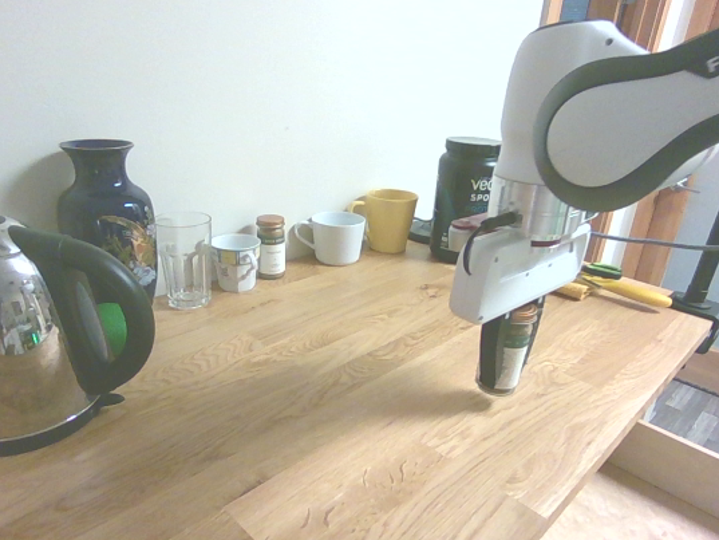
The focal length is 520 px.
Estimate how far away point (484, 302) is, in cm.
47.8
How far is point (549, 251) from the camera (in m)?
0.534
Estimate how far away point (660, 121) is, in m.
0.317
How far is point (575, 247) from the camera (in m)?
0.565
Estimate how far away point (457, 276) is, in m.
0.484
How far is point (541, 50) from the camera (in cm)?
43.2
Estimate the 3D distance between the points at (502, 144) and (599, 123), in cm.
16.0
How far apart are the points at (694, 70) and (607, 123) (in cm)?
5.1
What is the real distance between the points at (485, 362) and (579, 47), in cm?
31.2
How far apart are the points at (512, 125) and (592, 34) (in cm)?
8.9
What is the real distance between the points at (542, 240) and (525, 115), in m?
0.118
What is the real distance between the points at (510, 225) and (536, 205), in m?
0.029
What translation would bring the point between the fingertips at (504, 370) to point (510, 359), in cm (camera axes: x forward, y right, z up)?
1.4, 1.2, 1.1
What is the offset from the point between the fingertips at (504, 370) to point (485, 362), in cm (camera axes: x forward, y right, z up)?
-2.1, -2.7, 1.2
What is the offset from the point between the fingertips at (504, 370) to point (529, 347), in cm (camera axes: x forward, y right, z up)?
-0.2, 2.8, 2.6
